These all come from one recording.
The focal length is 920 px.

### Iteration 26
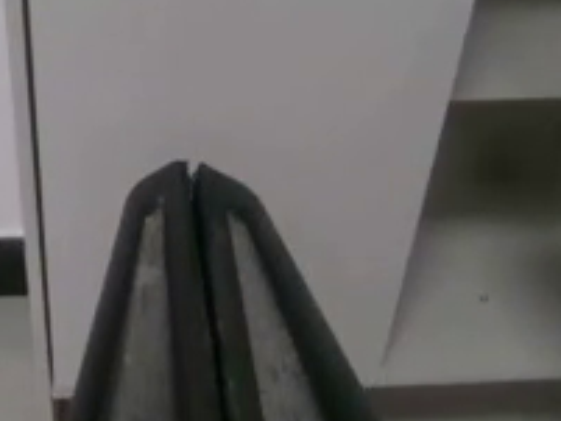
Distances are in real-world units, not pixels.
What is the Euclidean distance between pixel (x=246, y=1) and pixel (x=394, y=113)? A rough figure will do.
About 11 centimetres.

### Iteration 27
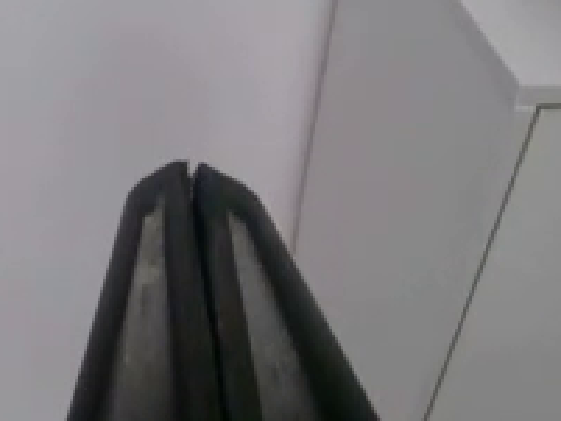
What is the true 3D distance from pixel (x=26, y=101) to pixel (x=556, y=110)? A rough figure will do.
About 36 centimetres.
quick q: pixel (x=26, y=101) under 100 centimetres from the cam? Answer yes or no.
Yes.
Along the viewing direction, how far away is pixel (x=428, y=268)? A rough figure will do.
About 46 centimetres.
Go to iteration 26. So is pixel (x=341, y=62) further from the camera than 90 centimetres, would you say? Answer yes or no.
No.
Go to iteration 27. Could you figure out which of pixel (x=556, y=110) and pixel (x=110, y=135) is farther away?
Pixel (x=110, y=135).
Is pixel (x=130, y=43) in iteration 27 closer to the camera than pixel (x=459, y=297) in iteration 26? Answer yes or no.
Yes.
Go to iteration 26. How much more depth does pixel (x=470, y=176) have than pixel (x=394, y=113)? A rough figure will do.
About 30 centimetres.
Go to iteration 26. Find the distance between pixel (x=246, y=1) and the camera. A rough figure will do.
About 44 centimetres.
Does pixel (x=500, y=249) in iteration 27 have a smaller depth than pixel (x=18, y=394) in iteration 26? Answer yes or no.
Yes.
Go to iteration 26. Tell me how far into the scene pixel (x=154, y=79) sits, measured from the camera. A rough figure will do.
About 45 centimetres.
